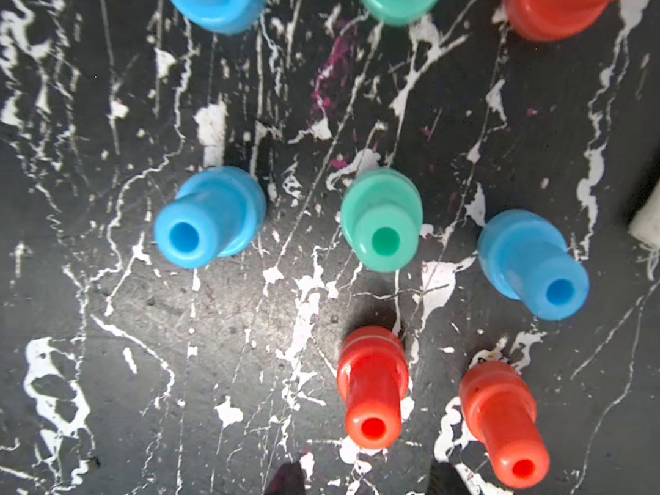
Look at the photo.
What's the distance to the spot at pixel (395, 346) from the camera position? Report lengths in cm. 14.6 centimeters
What is the distance between the spot at pixel (598, 371) and the spot at pixel (577, 436), measured point to point? Report lengths in cm. 3.0 centimeters
what's the real distance the spot at pixel (374, 180) to the spot at pixel (551, 330)
Report lengths in cm. 9.0 centimeters
How far from the spot at pixel (395, 346) is the spot at pixel (182, 371)? Report lengths in cm. 8.7 centimeters
For this image, determine the depth of the spot at pixel (598, 371). Report lengths in cm. 15.3 centimeters
How far away from the viewer does the spot at pixel (577, 436) sit? Report lengths in cm. 16.2 centimeters
please estimate depth for the spot at pixel (182, 371)
Report lengths in cm. 17.1 centimeters
